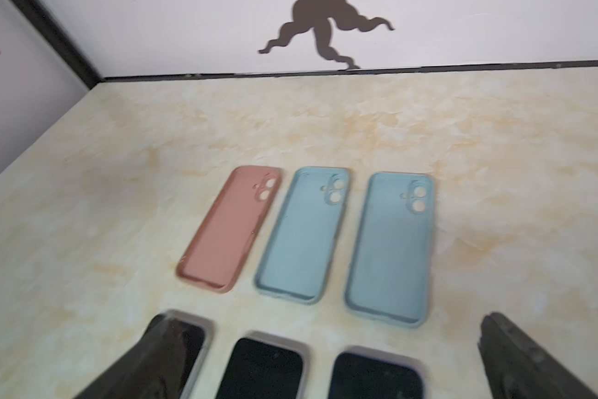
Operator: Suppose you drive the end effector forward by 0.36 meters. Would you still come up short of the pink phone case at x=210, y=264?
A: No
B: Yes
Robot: A: No
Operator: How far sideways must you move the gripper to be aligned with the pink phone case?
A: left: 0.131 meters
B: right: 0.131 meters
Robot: A: left: 0.131 meters
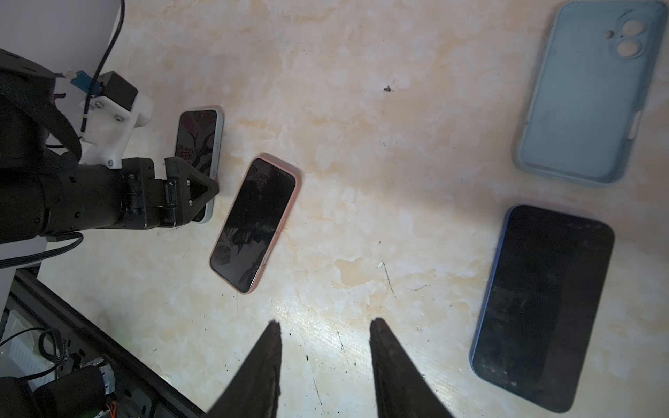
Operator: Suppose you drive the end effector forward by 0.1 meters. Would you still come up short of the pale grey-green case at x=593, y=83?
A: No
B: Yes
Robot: B: Yes
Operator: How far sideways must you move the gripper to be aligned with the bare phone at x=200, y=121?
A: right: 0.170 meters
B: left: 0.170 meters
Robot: B: left: 0.170 meters
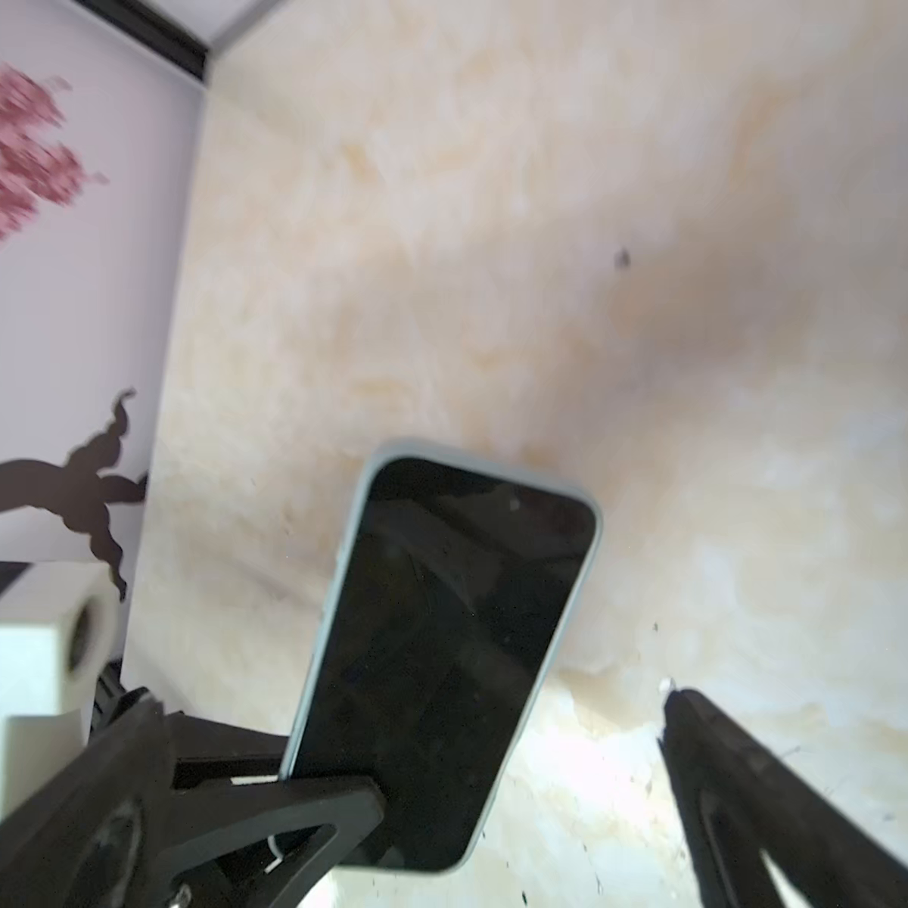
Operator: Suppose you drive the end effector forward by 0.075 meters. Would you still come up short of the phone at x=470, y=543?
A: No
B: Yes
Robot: A: No
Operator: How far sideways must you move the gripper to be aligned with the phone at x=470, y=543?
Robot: Right: 0.017 meters
